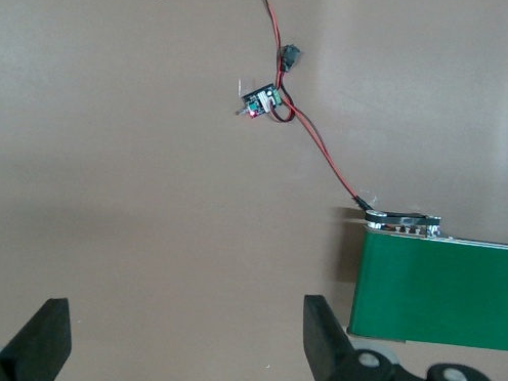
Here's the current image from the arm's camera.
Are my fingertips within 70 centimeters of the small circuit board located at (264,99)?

Yes.

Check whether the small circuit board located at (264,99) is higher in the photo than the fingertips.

Yes.

